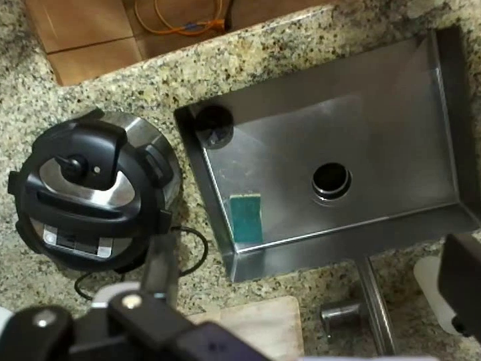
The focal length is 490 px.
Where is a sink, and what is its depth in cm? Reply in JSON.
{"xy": [391, 133], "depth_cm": 105.3}
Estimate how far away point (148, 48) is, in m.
1.688
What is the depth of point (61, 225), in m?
0.708
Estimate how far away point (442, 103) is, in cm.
101.2
